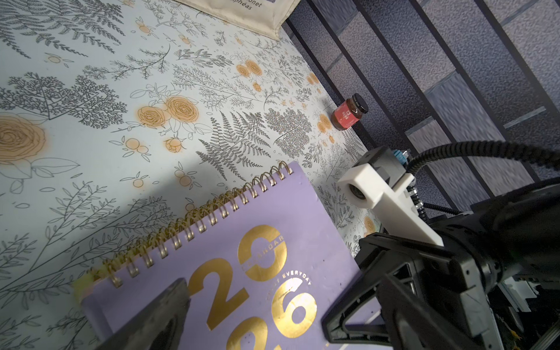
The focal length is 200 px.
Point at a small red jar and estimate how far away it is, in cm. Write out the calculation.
Pixel: (347, 114)
Edges: (341, 104), (357, 121)
Span in pixels = √((357 − 341)² + (121 − 104)²) = 23 px
Real span ≈ 5.8 cm
Distance = focal length × real span ÷ span in pixels = 200 × 5.8 ÷ 23 = 50.4 cm
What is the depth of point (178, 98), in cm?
26.6
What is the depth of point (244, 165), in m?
0.287
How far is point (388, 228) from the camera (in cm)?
18.5
